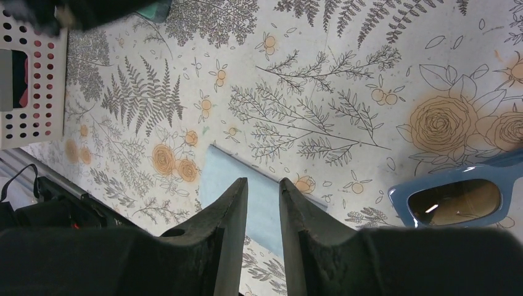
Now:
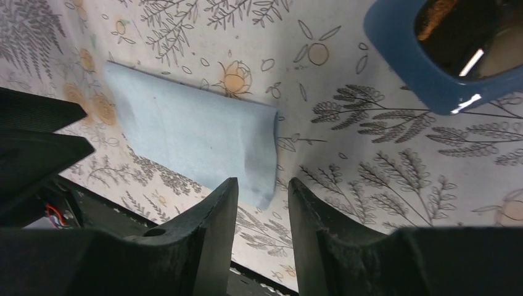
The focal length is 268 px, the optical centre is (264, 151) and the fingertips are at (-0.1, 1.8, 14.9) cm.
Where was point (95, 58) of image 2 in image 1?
[200, 139]
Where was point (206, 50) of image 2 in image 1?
[291, 164]
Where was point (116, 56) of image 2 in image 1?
[219, 144]
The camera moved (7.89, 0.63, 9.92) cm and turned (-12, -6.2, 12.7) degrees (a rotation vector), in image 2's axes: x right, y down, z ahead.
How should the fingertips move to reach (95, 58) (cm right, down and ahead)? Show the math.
In image 1: (200, 139)
Lens distortion: small
Without the rotation = (200, 139) rotated by (12, 6.2, -12.7) degrees = (221, 94)
Shift in x = 221 - 95 = 126 px
Pixels from centre = 221 - 264 = -43 px
Depth = (focal length * move right - pixels from centre * move ahead) / shift = (268 * 7.89 - (-43) * 9.92) / 126 = (2114.52 - (-426.56)) / 126 = 2541.08 / 126 = 20.2 cm
Right of the camera ~ -12.9 cm
Down from the camera ~ -7.1 cm
From the fingertips = (right, down, depth) - fingertips = (-12.9, -7.1, 20.2) - (-0.1, 1.8, 14.9) = (-12.8, -8.9, 5.3) cm
Is that point where the fingertips would close? no
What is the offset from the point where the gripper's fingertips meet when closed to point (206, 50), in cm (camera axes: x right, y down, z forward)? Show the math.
In image 1: (291, 164)
Lens distortion: small
Without the rotation = (291, 164) rotated by (12, 6.2, -12.7) degrees = (317, 98)
Shift in x = 317 - 206 = 111 px
Pixels from centre = 317 - 264 = 53 px
Depth = (focal length * move right - pixels from centre * move ahead) / shift = (268 * 7.89 - 53 * 9.92) / 111 = (2114.52 - 525.76) / 111 = 1588.76 / 111 = 14.3 cm
Right of the camera = (x - centre x) * depth / focal length = (206 - 264) * 14.3 / 268 = -3.1 cm
Down from the camera = (y - centre y) * depth / focal length = (50 - 151) * 14.3 / 268 = -5.4 cm
From the fingertips = (right, down, depth) - fingertips = (-3.1, -5.4, 14.3) - (-0.1, 1.8, 14.9) = (-3.0, -7.2, -0.6) cm
Is that point where the fingertips would close? no
